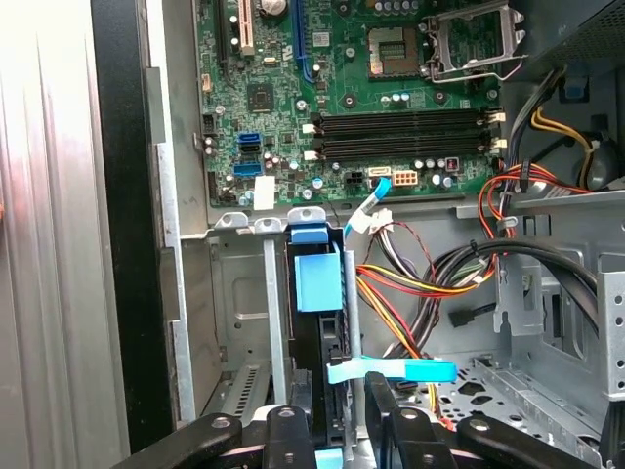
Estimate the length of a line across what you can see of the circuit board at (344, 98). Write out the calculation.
Actual span ≈ 24.0 cm
Edge pixels: (202, 103), (497, 93)
Span in the image = √((497 - 202)² + (103 - 93)²) = 295 px
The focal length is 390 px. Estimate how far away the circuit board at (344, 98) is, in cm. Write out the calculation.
Distance from the camera = focal length × actual span / span in the image = 390 × 24.0 / 295 = 31.7 cm
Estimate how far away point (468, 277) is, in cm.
28.2
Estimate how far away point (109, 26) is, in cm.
15.3
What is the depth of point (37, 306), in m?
0.330
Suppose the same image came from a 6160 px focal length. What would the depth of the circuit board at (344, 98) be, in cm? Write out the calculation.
Distance from the camera = focal length × actual span / span in the image = 6160 × 24.0 / 295 = 501.2 cm
